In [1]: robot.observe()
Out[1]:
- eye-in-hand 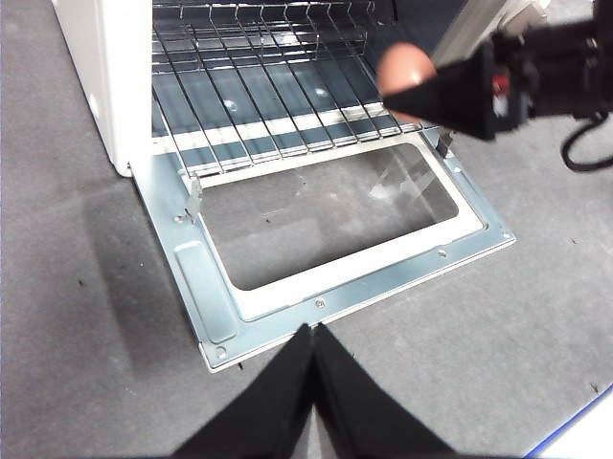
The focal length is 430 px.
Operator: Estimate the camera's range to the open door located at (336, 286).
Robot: Along the camera's viewing axis, the open door located at (336, 286) is 0.320 meters out.
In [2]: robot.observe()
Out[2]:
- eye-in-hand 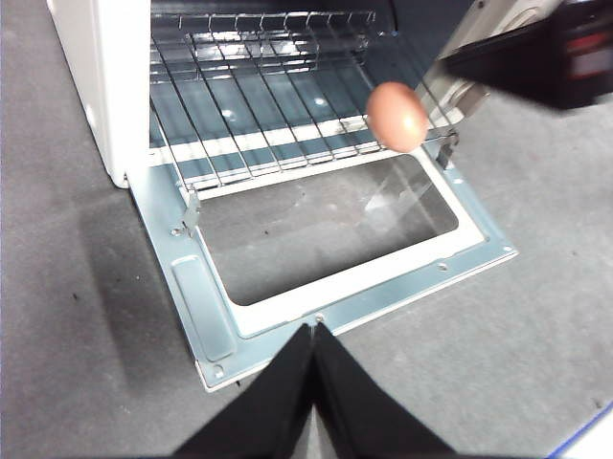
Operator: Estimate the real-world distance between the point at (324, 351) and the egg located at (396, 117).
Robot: The distance separating the point at (324, 351) and the egg located at (396, 117) is roughly 0.244 meters.
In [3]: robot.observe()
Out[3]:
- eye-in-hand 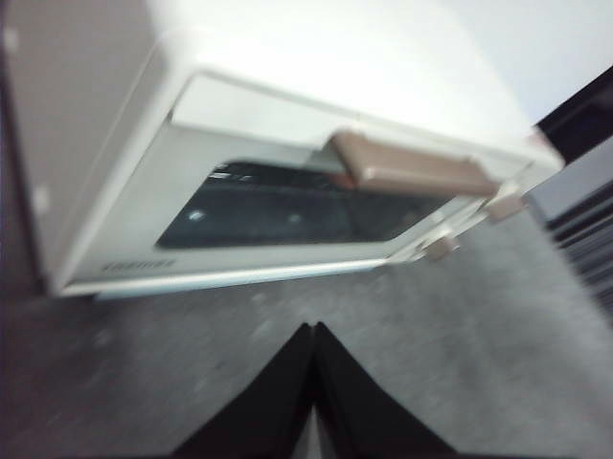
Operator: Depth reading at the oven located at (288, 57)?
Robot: The oven located at (288, 57) has a depth from the camera of 0.166 meters.
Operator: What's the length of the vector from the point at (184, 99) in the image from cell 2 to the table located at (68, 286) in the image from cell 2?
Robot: The straight-line distance between the point at (184, 99) in the image from cell 2 and the table located at (68, 286) in the image from cell 2 is 0.194 meters.
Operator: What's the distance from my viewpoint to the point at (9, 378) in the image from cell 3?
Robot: The photo places the point at (9, 378) in the image from cell 3 at a depth of 0.232 meters.
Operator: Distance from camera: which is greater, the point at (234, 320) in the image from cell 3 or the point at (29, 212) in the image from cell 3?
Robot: Seen from the camera, of the point at (234, 320) in the image from cell 3 and the point at (29, 212) in the image from cell 3 the further one is the point at (234, 320) in the image from cell 3.
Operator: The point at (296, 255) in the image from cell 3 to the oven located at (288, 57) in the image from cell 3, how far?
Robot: The estimated distance from the oven located at (288, 57) in the image from cell 3 to the point at (296, 255) in the image from cell 3 is 0.196 meters.
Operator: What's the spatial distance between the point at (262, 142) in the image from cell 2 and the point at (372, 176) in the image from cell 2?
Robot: The point at (372, 176) in the image from cell 2 lies at a distance from the point at (262, 142) in the image from cell 2 of about 0.135 meters.
